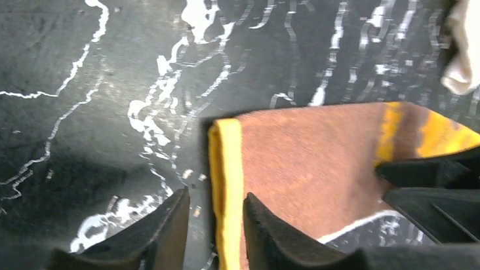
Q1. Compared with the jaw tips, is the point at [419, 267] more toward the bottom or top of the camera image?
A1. Bottom

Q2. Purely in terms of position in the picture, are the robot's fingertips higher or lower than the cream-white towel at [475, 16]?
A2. Lower

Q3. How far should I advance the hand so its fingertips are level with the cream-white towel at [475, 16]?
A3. Approx. 0.246 m

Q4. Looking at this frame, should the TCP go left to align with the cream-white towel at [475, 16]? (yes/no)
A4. No

